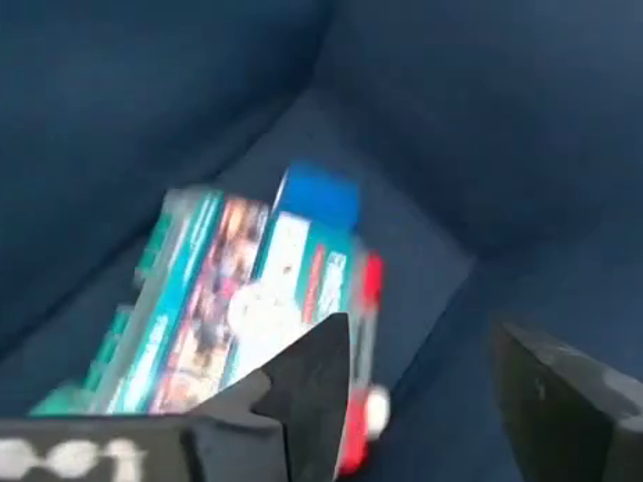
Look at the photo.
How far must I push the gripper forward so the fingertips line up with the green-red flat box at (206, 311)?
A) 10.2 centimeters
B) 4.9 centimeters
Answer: A)
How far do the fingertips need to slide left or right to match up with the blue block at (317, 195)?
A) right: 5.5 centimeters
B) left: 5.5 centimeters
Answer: B)
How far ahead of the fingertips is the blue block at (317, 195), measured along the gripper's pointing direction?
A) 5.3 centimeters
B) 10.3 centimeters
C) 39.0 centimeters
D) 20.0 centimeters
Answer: D)
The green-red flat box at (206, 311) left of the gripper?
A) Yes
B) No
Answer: A)
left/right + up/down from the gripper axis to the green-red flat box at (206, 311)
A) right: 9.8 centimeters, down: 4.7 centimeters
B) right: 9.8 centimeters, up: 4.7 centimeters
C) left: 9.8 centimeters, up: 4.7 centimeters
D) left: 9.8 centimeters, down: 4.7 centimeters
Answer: D)
